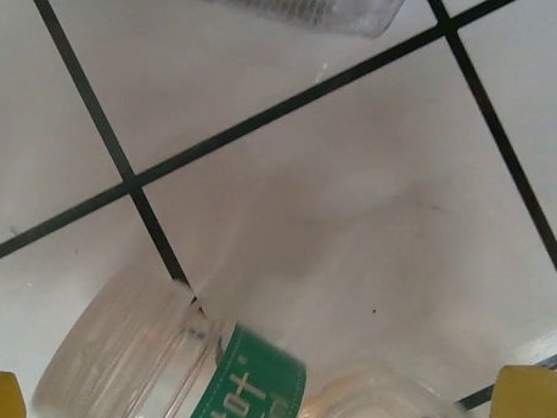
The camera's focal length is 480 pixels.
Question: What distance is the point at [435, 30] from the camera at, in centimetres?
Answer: Looks like 13.9 centimetres.

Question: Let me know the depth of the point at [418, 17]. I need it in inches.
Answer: About 5.5 inches.

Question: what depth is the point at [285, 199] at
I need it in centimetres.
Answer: Close to 13.8 centimetres.

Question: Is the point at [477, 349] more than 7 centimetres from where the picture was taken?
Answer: Yes

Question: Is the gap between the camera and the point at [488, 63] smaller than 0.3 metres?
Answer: Yes

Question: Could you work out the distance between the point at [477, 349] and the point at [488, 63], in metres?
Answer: Looks like 0.082 metres.

